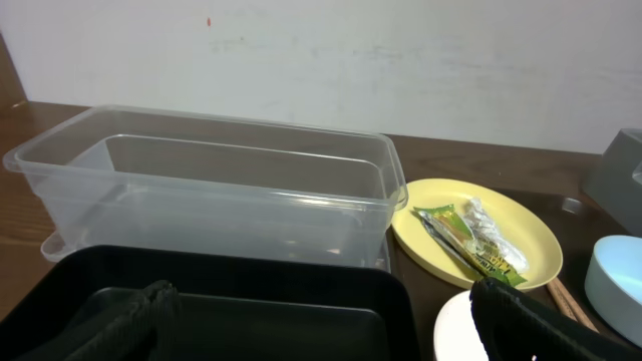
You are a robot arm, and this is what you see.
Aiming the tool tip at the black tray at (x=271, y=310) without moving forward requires 43 millimeters to the left and 144 millimeters down.
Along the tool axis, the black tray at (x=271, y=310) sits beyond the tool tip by 126 millimeters.
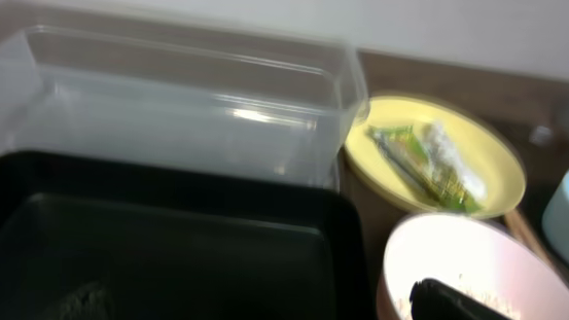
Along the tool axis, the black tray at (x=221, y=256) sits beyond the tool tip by 127 millimeters.
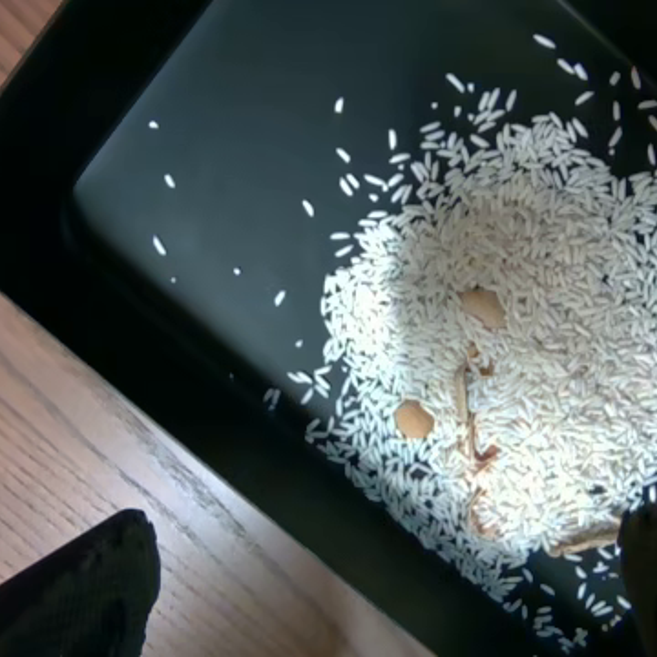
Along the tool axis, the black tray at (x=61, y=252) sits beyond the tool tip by 122 millimeters.
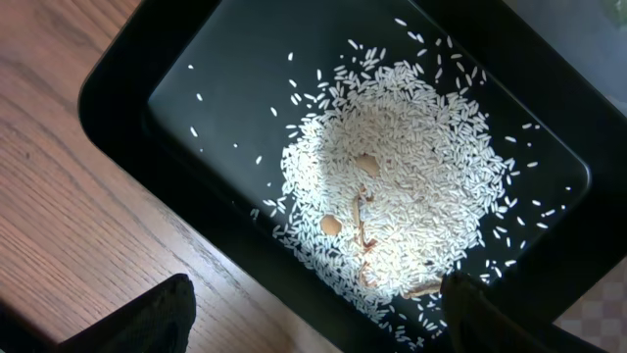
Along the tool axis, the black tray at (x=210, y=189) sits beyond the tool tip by 111 millimeters.
